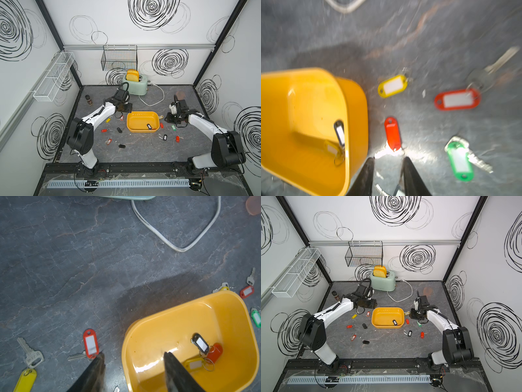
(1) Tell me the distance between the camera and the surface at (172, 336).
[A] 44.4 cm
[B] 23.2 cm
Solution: [B]
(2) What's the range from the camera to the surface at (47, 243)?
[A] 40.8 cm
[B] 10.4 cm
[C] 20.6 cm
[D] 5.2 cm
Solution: [C]
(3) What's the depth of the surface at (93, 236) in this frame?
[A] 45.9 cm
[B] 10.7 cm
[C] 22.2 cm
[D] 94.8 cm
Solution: [C]
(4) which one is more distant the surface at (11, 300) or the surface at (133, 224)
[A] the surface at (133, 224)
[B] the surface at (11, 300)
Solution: [A]
